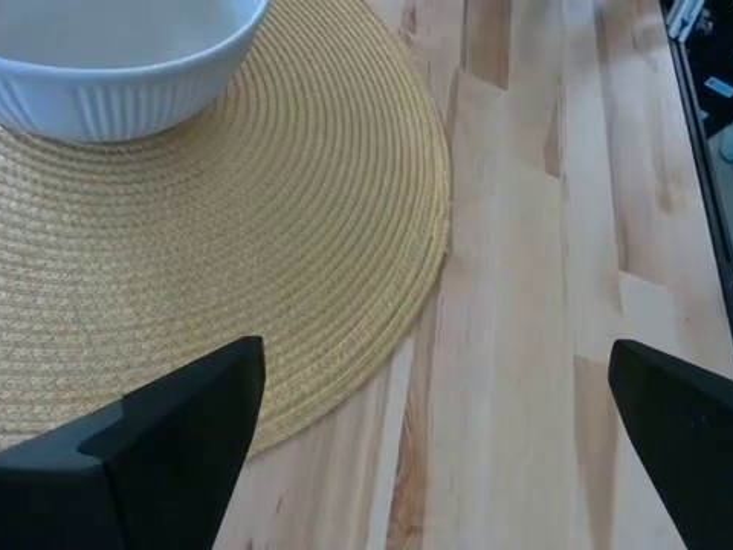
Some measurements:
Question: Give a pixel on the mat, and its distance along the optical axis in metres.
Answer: (322, 291), 0.236 m

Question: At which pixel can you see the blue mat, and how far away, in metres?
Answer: I can't find the blue mat in this picture.

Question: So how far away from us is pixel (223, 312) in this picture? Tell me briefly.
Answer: Its depth is about 0.217 m.

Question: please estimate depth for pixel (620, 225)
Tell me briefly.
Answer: The camera is 0.331 m from pixel (620, 225).

